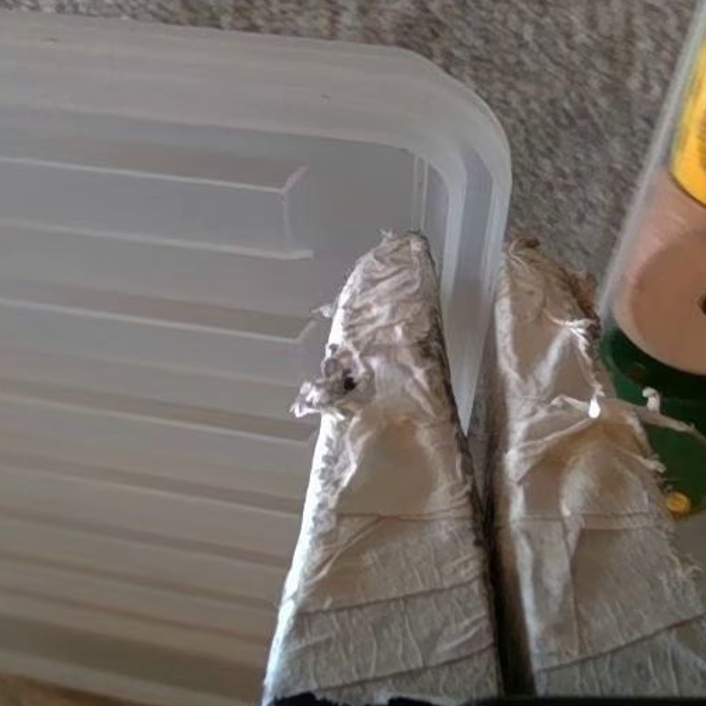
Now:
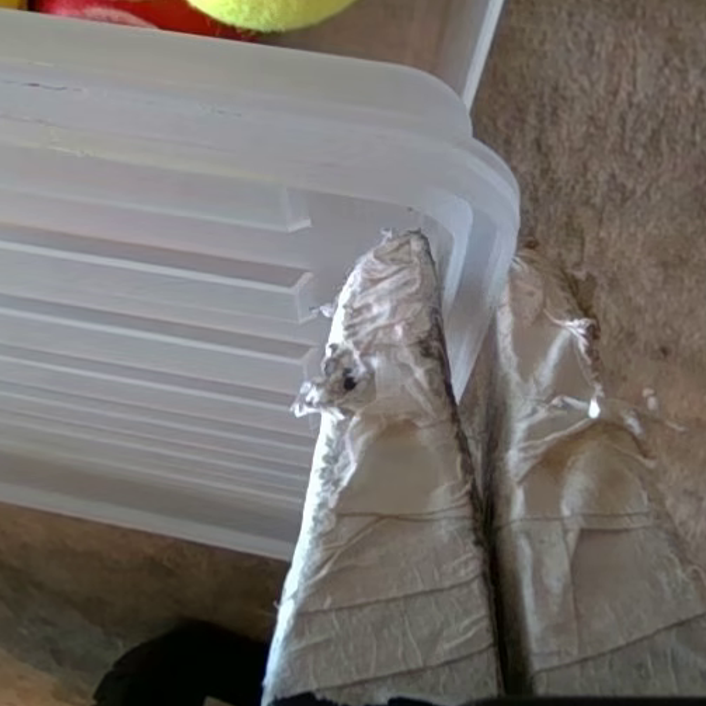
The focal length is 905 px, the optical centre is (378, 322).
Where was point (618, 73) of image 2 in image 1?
out of view
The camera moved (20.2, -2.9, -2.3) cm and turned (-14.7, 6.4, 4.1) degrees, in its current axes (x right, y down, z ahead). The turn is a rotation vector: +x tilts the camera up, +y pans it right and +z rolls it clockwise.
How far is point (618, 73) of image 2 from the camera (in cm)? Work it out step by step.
Match in image 1: out of view, so can't triangulate
Depth by eye ≈ 27.1 cm
